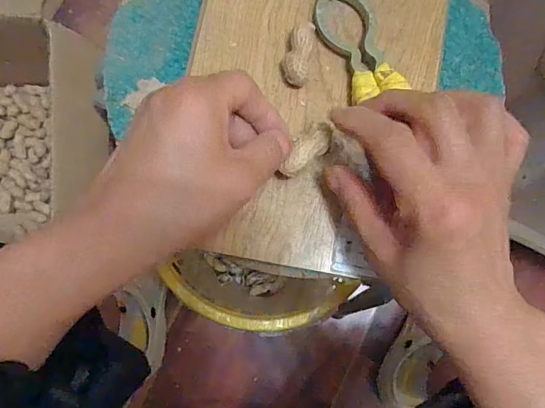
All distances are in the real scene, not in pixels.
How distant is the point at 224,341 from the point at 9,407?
439 mm

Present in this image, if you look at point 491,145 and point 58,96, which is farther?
point 58,96

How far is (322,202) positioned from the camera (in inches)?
10.52

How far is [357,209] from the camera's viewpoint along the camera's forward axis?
233 millimetres

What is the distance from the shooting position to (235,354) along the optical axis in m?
0.70

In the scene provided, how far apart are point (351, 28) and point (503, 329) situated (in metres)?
0.21

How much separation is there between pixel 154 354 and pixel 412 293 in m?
0.52

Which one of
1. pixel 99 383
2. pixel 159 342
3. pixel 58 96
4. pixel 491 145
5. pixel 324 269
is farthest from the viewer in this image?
pixel 159 342

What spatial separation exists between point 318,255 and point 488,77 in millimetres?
179

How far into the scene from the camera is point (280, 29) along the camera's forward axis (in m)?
0.29

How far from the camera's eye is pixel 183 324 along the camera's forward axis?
2.274 feet

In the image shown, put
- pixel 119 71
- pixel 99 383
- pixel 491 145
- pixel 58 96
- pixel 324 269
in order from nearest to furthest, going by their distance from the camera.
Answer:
pixel 491 145 < pixel 324 269 < pixel 119 71 < pixel 99 383 < pixel 58 96

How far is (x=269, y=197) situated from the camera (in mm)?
267

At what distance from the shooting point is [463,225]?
0.19 metres

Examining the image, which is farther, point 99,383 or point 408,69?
point 99,383

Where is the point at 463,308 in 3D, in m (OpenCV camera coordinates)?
(0.092, 0.050, 0.201)

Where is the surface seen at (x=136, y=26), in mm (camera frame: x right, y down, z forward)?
(-97, -127, 300)

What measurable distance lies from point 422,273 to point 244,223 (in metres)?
0.11

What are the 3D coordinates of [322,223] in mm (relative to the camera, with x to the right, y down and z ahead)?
(32, 13, 265)

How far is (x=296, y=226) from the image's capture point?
0.868 ft

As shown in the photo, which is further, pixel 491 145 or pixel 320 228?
pixel 320 228

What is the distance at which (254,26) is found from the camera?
0.29 m

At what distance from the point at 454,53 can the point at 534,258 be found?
606mm
